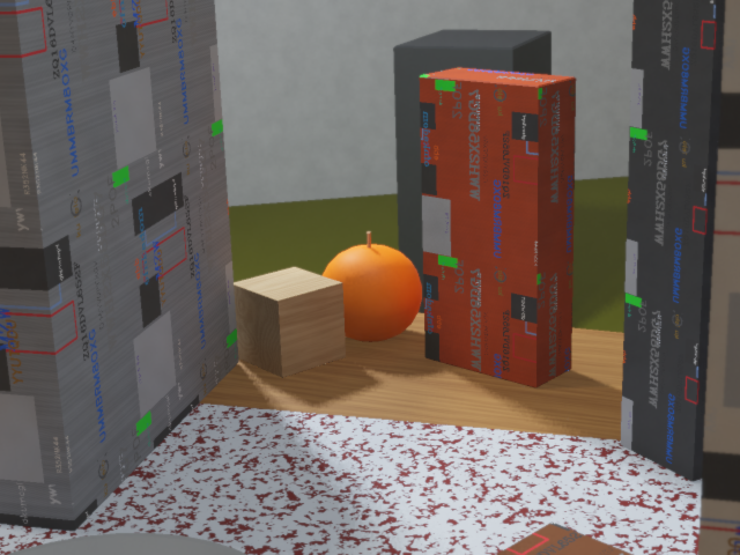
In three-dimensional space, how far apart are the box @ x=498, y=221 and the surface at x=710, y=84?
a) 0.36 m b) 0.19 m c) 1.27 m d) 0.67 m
b
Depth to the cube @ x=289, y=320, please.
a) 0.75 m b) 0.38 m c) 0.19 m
a
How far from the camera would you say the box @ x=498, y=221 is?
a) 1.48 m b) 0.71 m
b
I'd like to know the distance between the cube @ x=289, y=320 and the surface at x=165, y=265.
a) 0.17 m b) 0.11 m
b
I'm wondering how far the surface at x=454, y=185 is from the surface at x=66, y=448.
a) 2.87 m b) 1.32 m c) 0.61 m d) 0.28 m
d
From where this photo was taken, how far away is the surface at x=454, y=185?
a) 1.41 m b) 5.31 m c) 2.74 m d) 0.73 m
d
